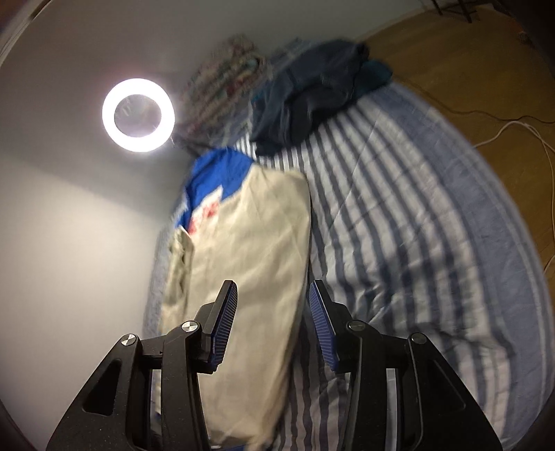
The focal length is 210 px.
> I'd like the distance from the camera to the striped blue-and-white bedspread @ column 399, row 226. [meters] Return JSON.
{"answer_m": 0.181}
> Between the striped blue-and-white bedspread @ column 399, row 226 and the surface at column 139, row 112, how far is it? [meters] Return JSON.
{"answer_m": 0.702}
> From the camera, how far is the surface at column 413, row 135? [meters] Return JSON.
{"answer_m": 0.197}
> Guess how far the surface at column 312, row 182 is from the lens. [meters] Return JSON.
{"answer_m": 0.291}
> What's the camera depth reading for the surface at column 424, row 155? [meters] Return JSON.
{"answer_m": 0.182}
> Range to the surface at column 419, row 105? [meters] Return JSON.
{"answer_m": 0.211}
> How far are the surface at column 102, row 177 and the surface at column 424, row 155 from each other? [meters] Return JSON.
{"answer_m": 1.163}
